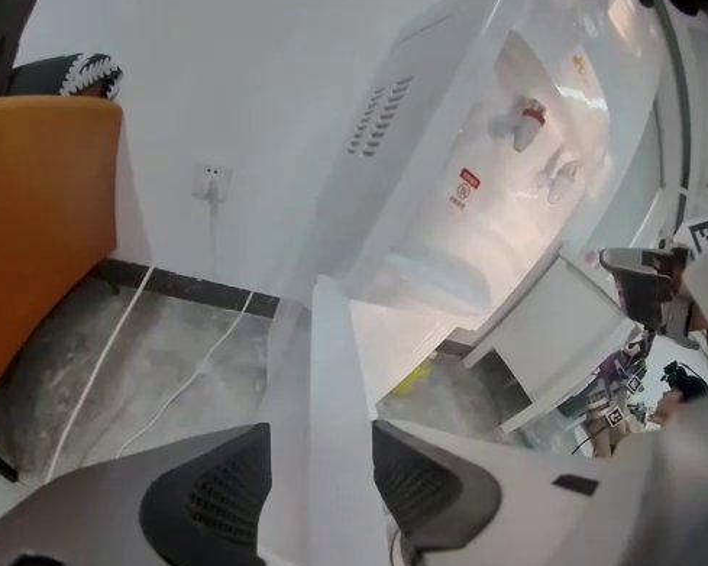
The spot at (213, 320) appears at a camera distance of 64 cm.
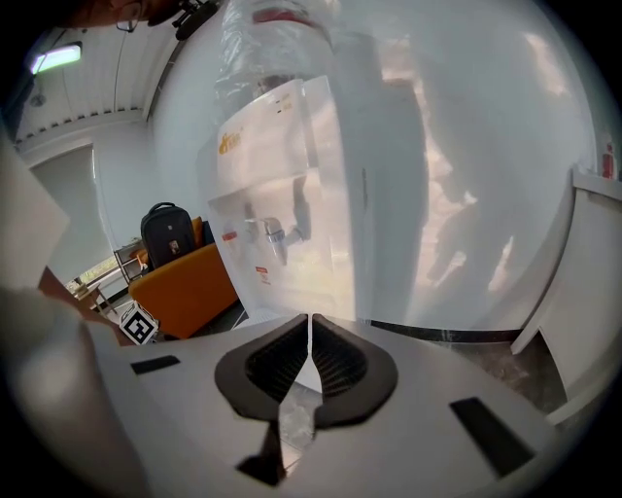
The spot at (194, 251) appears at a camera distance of 60 cm.
